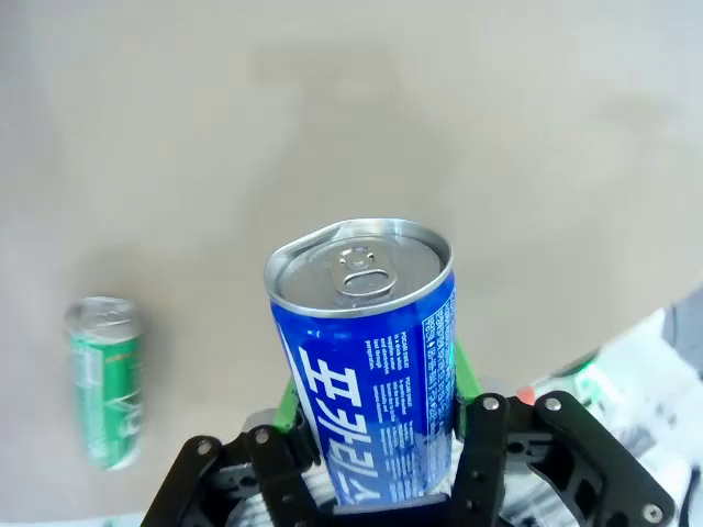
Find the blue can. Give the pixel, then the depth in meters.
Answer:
(367,405), 0.097 meters

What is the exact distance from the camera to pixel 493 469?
77 millimetres

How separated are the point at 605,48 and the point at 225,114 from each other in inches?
11.25

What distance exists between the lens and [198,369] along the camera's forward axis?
0.919 feet

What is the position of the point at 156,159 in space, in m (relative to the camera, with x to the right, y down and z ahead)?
(-0.119, -0.067, 0.215)

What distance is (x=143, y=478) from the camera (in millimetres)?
316

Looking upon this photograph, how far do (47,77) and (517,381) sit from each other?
1.487 feet

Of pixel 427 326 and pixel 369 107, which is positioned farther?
pixel 369 107

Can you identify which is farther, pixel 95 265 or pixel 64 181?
pixel 95 265

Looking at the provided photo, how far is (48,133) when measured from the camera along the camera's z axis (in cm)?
19.1

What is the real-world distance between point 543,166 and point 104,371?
0.335m

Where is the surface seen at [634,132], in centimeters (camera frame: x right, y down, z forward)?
(24.2, -11.9, 26.7)

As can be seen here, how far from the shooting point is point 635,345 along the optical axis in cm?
47.7

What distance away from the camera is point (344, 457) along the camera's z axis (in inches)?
4.30

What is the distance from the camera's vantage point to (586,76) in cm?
24.0

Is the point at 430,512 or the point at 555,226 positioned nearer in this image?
the point at 430,512

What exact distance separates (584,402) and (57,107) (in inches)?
28.50

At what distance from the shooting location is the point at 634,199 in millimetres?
295
